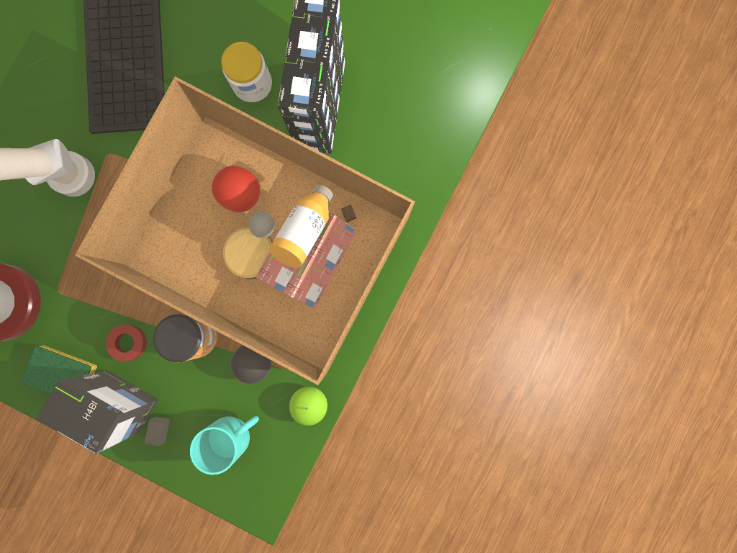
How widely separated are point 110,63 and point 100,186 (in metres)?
0.214

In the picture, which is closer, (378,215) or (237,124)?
(237,124)

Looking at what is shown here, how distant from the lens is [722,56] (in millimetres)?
1780

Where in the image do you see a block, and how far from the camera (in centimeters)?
(157,431), 102.7 centimeters

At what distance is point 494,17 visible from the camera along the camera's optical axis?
3.637ft

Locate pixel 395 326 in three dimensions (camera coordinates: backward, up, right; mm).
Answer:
(-1730, -138, 75)

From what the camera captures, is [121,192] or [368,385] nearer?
[121,192]

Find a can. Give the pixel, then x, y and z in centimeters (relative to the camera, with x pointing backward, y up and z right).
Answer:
(183, 338), at (-96.0, -9.5, -28.4)

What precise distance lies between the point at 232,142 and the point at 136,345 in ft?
1.260

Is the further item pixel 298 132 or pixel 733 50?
pixel 733 50

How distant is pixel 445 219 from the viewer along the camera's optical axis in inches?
68.87

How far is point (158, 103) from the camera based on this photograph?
3.557 ft

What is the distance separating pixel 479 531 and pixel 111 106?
137.6cm

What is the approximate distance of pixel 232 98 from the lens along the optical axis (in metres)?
1.099

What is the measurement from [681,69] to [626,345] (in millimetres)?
800

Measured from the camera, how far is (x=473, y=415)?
1.714 m

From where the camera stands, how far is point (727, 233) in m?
1.747

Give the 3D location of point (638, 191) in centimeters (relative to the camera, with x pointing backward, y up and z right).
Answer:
(-175.5, 23.7, 75.5)

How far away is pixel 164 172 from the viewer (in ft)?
3.434
